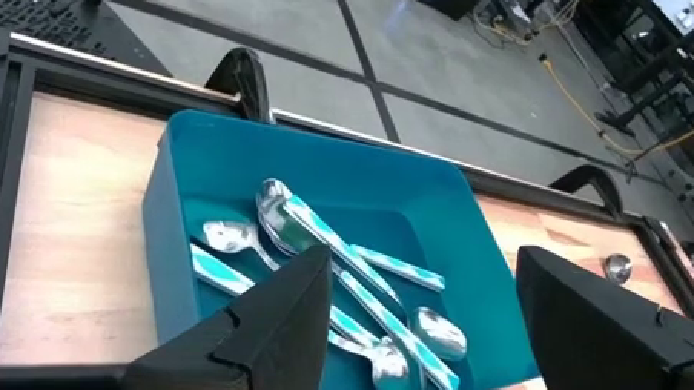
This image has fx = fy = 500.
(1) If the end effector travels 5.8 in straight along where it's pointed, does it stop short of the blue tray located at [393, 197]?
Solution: Yes.
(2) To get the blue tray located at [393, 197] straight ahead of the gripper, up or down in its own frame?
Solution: Down.
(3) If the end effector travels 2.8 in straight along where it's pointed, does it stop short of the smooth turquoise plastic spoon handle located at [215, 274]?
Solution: Yes.
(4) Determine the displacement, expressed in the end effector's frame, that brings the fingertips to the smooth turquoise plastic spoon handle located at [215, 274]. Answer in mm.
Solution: Left: 107 mm, down: 96 mm, forward: 160 mm.
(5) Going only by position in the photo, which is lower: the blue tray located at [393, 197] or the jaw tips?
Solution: The jaw tips.
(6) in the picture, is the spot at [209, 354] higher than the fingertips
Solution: No.
